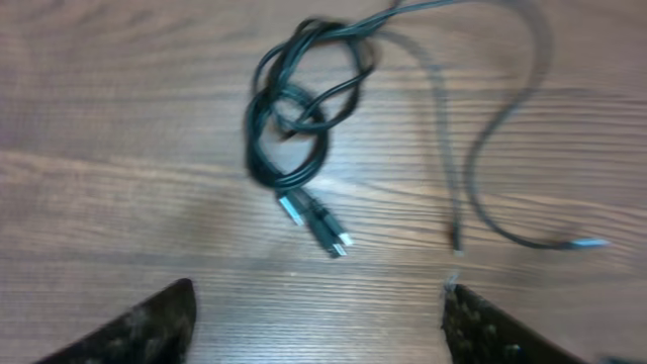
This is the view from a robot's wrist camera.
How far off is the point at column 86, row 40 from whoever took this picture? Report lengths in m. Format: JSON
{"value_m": 0.251}
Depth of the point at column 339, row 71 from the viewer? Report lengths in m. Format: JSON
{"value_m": 0.290}
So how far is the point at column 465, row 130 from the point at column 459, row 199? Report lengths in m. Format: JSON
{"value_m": 0.066}
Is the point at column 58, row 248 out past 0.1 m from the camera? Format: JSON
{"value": true}
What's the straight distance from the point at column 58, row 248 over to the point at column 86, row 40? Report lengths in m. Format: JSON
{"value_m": 0.159}
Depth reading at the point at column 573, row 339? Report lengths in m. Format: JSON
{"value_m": 0.330}
